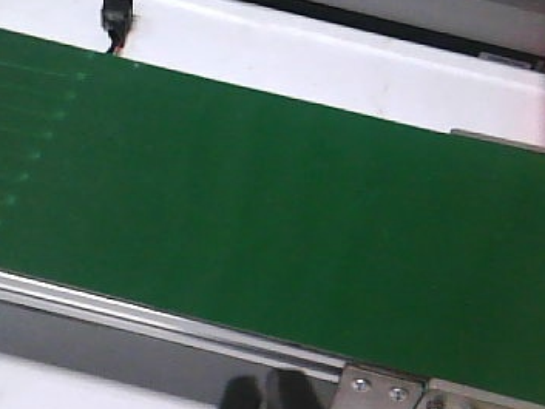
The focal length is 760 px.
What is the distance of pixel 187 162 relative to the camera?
1.205ft

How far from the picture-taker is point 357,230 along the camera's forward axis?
0.35m

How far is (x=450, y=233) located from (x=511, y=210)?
37 millimetres

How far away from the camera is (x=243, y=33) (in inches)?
21.69

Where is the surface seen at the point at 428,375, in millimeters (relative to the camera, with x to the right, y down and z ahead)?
(63, 69, 307)

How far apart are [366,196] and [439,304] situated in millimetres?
65

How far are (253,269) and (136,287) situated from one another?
0.05m

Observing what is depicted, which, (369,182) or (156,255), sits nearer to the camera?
(156,255)

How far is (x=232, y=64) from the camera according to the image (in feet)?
1.73

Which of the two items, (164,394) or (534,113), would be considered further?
(534,113)

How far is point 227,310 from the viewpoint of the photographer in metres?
0.32

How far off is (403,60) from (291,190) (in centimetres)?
22.7

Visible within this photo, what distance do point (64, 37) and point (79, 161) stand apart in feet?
0.65

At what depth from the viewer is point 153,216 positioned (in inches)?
13.53

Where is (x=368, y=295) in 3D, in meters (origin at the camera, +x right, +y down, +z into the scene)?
(0.042, 0.040, 0.330)

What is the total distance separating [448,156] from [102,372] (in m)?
0.20

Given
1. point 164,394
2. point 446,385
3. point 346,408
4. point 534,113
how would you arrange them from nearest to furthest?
point 446,385, point 346,408, point 164,394, point 534,113

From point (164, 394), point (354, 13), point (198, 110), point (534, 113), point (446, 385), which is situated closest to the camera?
point (446, 385)

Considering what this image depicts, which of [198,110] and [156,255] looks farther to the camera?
[198,110]

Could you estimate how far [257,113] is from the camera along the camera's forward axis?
39.5 centimetres

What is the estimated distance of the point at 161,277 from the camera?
1.060ft

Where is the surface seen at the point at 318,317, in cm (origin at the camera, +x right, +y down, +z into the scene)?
(2.0, 4.8, 32.0)

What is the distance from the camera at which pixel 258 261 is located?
33.4 cm
